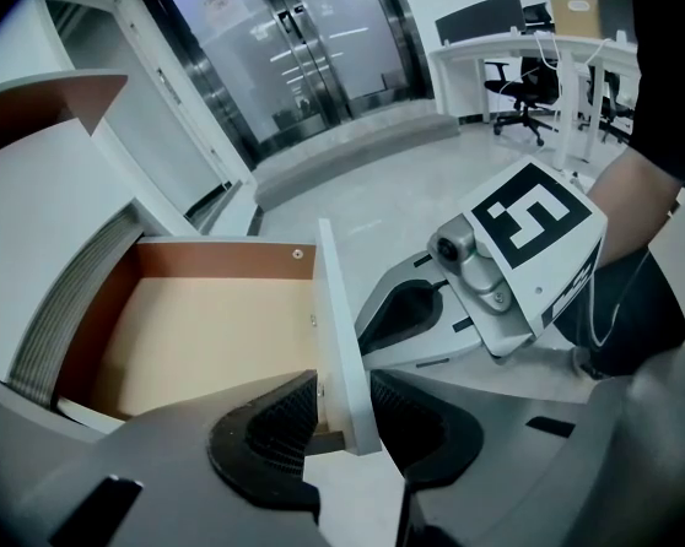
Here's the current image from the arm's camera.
Prompt: What's the spatial distance between the spot at pixel x=300, y=178 and the spot at pixel x=284, y=124 in mm?
Response: 646 millimetres.

Prompt: How far off is the spot at pixel x=300, y=178 from whoever took this picture in mm?
Response: 1408 millimetres.

Prompt: Along the viewing direction, how far away is the spot at pixel x=329, y=174 in mm?
Response: 1424 millimetres.

